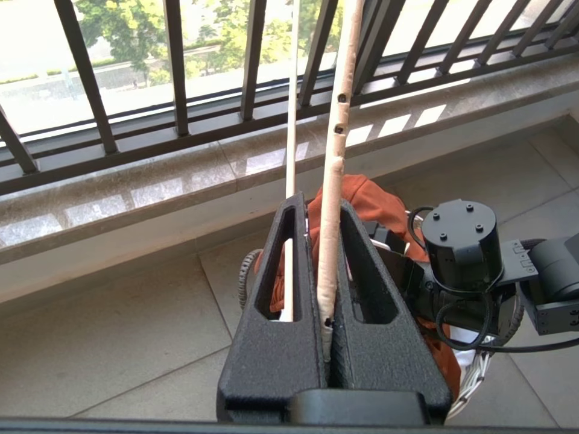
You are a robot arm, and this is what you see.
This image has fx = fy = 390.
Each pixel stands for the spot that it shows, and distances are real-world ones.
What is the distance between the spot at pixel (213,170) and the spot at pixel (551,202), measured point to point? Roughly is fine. 44 inches
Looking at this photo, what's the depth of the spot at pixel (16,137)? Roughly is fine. 20 inches
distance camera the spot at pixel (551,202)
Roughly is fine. 51 inches
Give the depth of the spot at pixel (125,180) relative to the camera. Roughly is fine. 29 inches
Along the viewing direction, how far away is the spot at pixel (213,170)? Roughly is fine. 31 inches
